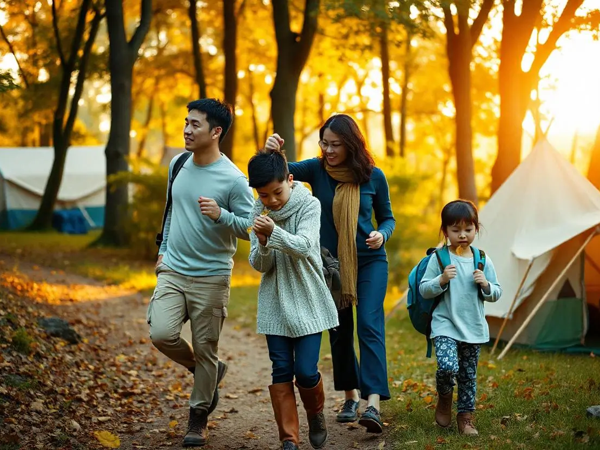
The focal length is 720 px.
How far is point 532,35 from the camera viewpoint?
40.1ft

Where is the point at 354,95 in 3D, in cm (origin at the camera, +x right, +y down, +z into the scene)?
(229, -544, 3008)

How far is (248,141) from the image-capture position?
34064 mm

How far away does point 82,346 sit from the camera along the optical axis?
24.9 feet

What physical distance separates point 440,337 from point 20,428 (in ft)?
9.77

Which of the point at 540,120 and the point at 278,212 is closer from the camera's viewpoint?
the point at 278,212

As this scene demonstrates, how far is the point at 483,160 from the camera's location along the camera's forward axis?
3166 centimetres

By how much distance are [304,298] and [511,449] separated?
1.60 metres

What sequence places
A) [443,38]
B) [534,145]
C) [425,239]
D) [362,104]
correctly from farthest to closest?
[362,104], [443,38], [425,239], [534,145]

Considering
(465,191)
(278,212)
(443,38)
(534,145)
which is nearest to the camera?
(278,212)

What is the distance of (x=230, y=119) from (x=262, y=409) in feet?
9.25

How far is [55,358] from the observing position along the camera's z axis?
668 centimetres

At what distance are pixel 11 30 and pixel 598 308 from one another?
2289 centimetres

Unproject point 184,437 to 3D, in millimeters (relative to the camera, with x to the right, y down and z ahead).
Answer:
(-831, 1536, 5154)

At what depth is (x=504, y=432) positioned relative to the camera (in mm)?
4964

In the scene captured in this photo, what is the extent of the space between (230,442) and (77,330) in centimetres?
388

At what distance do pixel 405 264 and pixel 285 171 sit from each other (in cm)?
1040

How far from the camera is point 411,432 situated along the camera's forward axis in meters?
5.16

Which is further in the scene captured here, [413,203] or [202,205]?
[413,203]

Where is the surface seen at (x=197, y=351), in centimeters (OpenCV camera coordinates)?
(-73, 90, 511)

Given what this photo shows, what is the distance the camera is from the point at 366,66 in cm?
2714

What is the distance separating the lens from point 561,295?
8.52 m

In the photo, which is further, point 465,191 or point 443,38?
point 443,38
